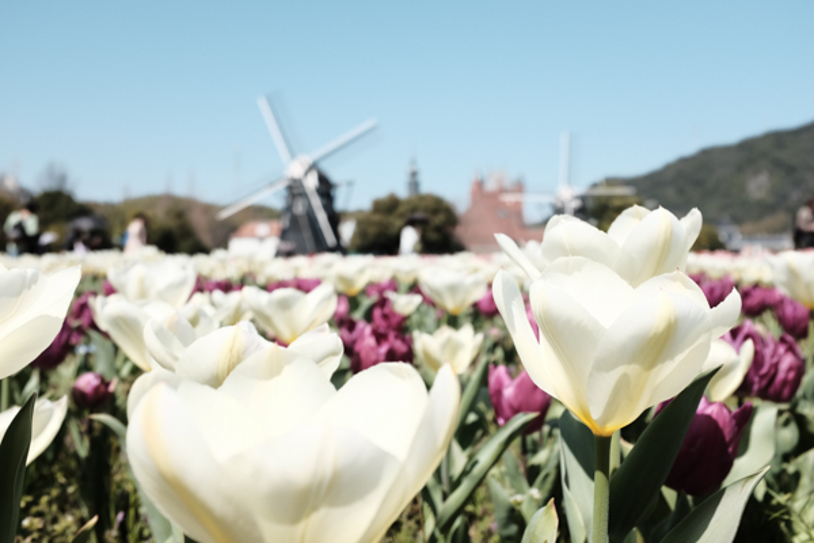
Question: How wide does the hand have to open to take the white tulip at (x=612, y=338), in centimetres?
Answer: Somewhere near 8.2 centimetres.

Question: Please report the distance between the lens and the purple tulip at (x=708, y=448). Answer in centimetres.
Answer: 41.9 centimetres.

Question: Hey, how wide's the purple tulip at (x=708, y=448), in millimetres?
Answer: Somewhere near 51 millimetres.

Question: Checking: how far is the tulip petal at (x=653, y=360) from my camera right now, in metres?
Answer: The tulip petal at (x=653, y=360) sits about 0.327 metres away.

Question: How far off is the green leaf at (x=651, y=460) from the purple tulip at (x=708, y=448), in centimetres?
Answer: About 6.9 centimetres apart.

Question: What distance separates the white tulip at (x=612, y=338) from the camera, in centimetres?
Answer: I'd say 32.2 centimetres.

